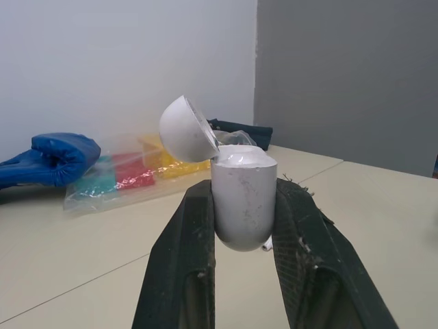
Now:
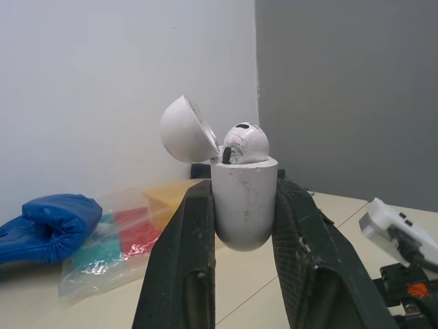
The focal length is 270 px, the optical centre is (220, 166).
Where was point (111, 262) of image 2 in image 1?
[106, 188]
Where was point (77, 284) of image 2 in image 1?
[78, 203]
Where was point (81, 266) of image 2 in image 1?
[81, 190]
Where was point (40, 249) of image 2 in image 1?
[47, 173]
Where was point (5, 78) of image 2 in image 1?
[10, 19]
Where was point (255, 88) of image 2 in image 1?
[252, 46]
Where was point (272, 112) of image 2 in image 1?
[267, 71]
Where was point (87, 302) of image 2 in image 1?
[86, 217]
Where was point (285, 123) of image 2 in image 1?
[277, 83]
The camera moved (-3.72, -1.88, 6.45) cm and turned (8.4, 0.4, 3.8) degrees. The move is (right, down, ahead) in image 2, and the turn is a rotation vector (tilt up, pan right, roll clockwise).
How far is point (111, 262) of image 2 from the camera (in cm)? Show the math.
In image 1: (106, 188)
Lens distortion: small
Corrected for the turn = (106, 188) rotated by (-8.4, -0.4, -3.8) degrees = (104, 237)
Shift in y = 237 − 262 = -25 px
Pixels from centre = 237 − 166 = 71 px
Depth = (focal length × move down − pixels from centre × move ahead) ÷ shift = (270 × (-1.88) − 71 × 6.45) ÷ (-25) = (-507.6 − 457.95) ÷ (-25) = -965.55 ÷ (-25) = 38.6 cm
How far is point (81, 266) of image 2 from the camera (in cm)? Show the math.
In image 1: (81, 190)
Lens distortion: small
Corrected for the turn = (81, 190) rotated by (-8.4, -0.4, -3.8) degrees = (78, 240)
Shift in y = 240 − 266 = -26 px
Pixels from centre = 240 − 166 = 74 px
Depth = (focal length × move down − pixels from centre × move ahead) ÷ shift = (270 × (-1.88) − 74 × 6.45) ÷ (-26) = (-507.6 − 477.3) ÷ (-26) = -984.9 ÷ (-26) = 37.9 cm
